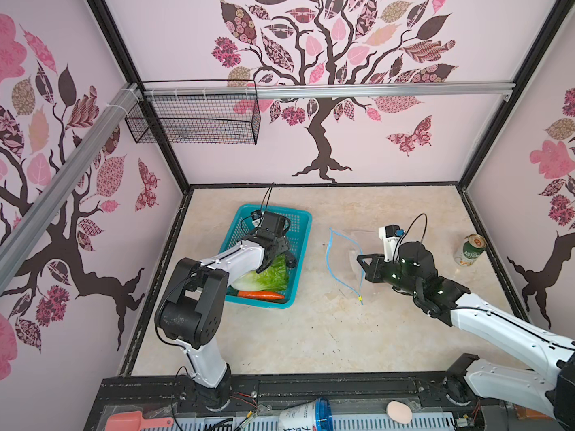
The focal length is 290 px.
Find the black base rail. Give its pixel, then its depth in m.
(165, 396), 0.771 m
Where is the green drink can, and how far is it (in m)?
(471, 247), 0.916 m
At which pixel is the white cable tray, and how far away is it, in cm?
(437, 419), 72.3 cm
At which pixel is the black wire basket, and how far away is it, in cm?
(186, 113), 96.5 cm
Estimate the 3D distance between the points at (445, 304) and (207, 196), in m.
0.988
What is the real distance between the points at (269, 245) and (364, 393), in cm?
46.6
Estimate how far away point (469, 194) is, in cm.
125.9
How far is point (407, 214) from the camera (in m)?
1.145
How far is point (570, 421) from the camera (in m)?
0.433
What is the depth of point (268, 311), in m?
0.910
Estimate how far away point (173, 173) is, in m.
1.180
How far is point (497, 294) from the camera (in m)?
0.935
